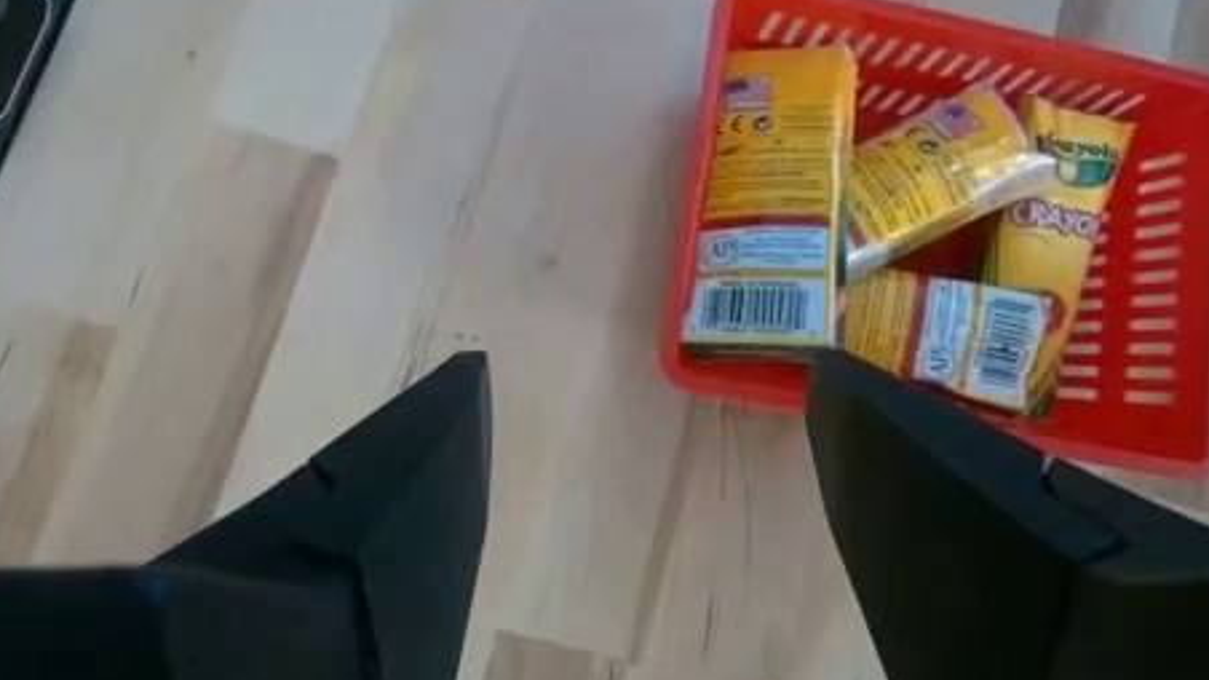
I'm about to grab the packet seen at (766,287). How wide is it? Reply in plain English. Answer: To grasp the packet seen at (766,287), the gripper must open about 3.5 cm.
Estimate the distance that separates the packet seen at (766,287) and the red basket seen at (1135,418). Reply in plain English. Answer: A string stretched from the packet seen at (766,287) to the red basket seen at (1135,418) would measure 12.5 cm.
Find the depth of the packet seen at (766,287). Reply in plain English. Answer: The distance between the camera and the packet seen at (766,287) comes out to 21.2 cm.
